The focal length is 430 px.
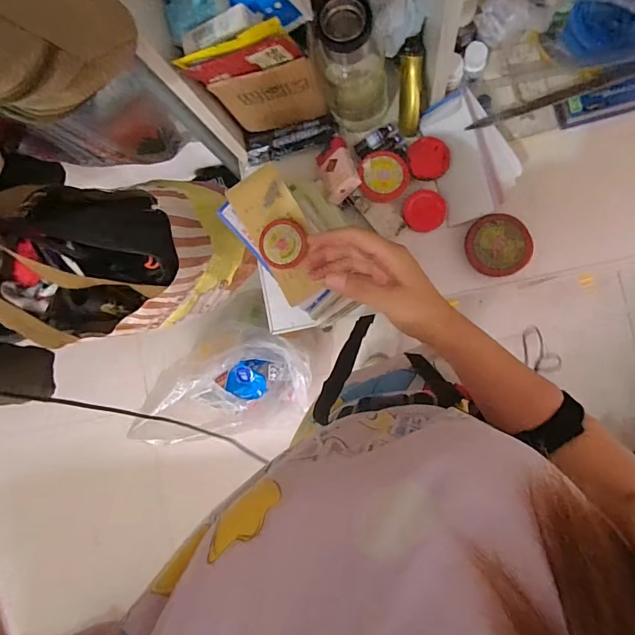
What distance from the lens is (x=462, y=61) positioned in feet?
1.888

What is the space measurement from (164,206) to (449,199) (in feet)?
1.301

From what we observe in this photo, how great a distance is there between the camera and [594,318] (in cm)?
120.2

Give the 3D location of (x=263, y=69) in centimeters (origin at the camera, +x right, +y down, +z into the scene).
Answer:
(-5.9, -28.0, 48.2)

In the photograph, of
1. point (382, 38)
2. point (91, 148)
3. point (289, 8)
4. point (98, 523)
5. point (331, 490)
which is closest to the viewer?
point (331, 490)

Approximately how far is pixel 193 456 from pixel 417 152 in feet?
3.312

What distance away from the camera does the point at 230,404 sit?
1231 mm

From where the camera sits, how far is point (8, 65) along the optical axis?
286 millimetres

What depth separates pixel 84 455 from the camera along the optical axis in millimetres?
1035

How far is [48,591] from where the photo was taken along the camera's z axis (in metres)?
1.010

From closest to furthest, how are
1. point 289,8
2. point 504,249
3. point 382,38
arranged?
point 289,8 < point 382,38 < point 504,249

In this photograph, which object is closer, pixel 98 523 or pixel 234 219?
pixel 234 219

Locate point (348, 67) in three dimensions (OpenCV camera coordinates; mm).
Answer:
(40, -311, 522)

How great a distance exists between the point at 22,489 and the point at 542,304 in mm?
1344

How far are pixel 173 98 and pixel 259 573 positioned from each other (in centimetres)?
49.5

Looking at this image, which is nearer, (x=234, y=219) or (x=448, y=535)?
(x=448, y=535)

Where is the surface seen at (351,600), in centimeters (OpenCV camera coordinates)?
(1.5, 11.7, 18.4)

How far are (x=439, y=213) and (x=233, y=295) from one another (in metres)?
0.824

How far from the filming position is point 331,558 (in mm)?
201

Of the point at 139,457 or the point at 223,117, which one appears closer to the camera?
the point at 223,117

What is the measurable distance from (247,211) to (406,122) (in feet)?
0.868

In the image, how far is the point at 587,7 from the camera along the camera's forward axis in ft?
1.822

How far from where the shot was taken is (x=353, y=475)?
0.246 meters
